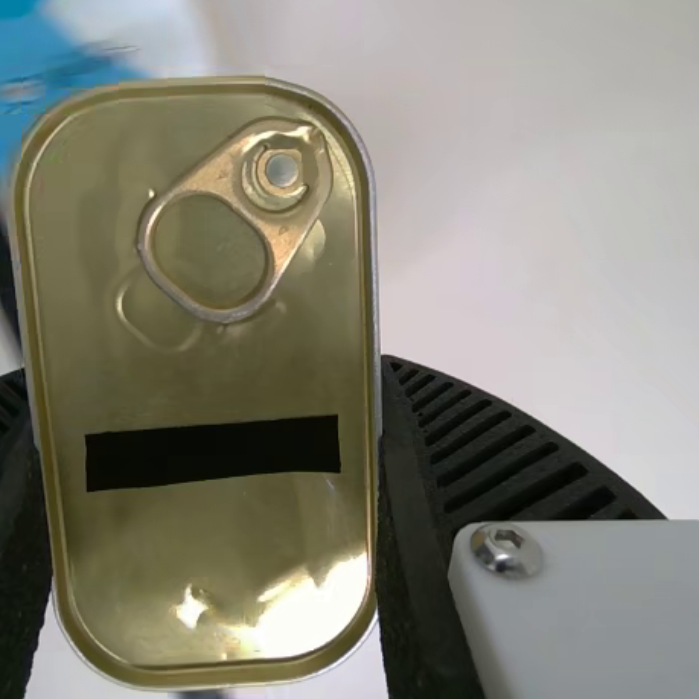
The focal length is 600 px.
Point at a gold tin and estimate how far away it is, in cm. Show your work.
Position in the image: (195, 212)
Edges: (30, 389), (378, 377)
Span in pixels = sqrt((378 - 30)^2 + (389 - 377)^2) = 348 px
True span ≈ 5.4 cm
Depth = focal length * true span / span in pixels = 600 * 5.4 / 348 = 9.3 cm
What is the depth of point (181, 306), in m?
0.091
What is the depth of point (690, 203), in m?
0.213
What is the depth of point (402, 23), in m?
0.211
